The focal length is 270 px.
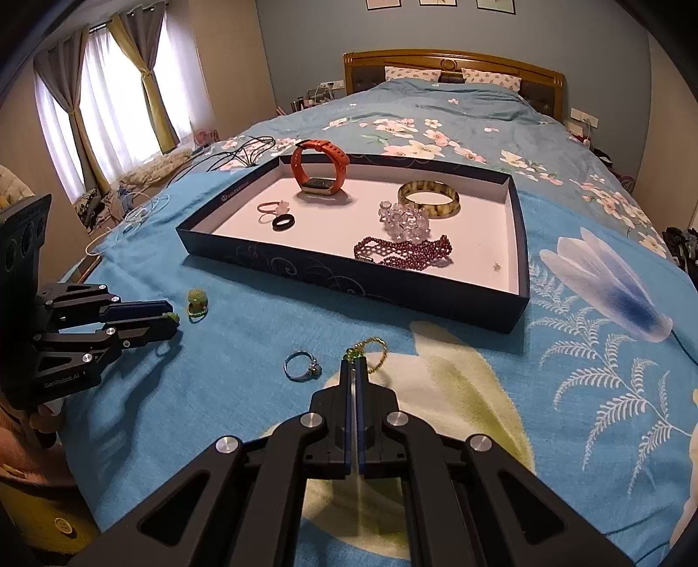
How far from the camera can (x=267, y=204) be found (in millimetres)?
279

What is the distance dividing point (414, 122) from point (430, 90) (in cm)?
108.0

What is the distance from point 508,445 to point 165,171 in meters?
2.443

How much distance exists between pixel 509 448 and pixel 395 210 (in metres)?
0.196

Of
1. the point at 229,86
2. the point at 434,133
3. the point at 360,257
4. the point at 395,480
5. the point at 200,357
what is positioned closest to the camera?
the point at 395,480

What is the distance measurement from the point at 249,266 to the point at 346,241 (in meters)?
0.082

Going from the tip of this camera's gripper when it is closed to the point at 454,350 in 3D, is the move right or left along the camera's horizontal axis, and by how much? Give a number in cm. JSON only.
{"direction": "right", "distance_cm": 5.6}

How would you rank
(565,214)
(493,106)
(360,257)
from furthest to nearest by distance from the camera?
(493,106) → (565,214) → (360,257)

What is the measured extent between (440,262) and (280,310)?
119 mm

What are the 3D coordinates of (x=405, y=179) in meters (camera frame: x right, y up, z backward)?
(0.062, 0.139, -0.275)

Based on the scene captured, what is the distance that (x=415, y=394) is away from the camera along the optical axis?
0.127 metres

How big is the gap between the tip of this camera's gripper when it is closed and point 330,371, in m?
0.017

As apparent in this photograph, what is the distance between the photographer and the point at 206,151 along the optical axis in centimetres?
95.5

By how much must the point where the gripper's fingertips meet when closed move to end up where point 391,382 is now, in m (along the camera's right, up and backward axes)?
(0.020, -0.005, -0.003)

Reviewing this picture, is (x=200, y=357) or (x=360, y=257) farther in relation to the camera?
(x=360, y=257)

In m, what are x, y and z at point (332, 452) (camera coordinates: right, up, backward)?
(-0.005, -0.042, -0.067)

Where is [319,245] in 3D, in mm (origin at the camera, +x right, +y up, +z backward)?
(-25, 47, -216)

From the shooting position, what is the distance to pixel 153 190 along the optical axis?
1.561 meters

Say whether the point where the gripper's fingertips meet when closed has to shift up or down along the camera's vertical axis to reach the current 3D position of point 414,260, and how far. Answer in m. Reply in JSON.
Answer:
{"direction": "up", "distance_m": 0.067}

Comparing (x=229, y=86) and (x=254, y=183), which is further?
(x=229, y=86)

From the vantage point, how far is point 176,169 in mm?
1684

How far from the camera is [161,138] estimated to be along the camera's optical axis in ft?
5.368

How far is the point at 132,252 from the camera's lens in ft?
0.900

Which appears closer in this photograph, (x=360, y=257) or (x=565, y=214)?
(x=360, y=257)

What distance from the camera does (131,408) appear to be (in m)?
0.130

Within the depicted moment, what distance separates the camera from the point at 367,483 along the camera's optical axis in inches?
3.96

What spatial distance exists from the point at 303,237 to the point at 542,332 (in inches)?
7.85
